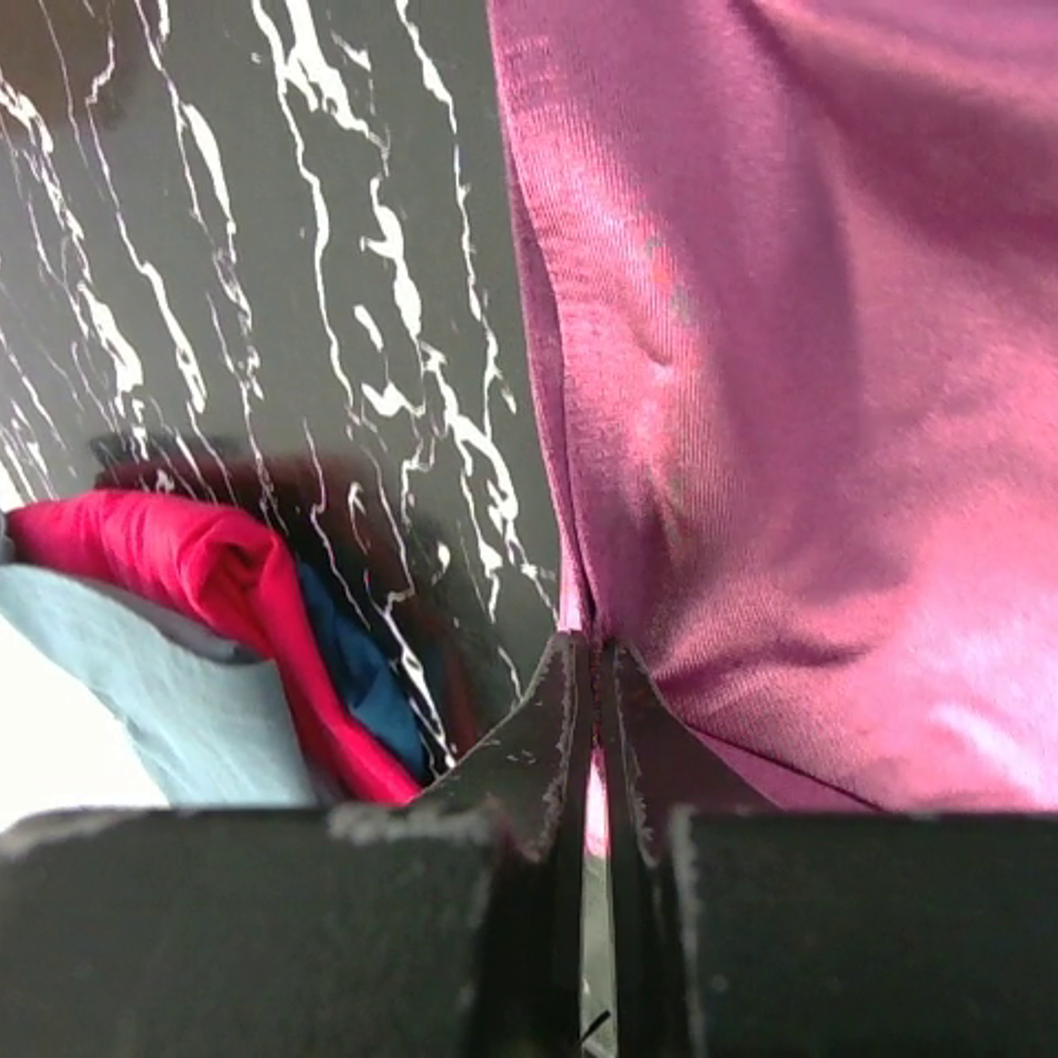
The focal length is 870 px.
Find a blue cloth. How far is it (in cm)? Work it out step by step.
Pixel: (358, 666)
Opposite edges: (336, 686), (384, 659)
Size in pixels = sqrt((384 - 336)^2 + (686 - 659)^2) = 55 px
Real size: about 2.0 cm
Distance from the camera = focal length * real size / size in pixels = 870 * 2.0 / 55 = 31.6 cm
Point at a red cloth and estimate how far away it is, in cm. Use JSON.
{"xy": [206, 560], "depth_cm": 27.9}
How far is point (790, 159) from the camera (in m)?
0.13
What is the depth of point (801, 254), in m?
0.13
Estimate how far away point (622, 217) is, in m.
0.14
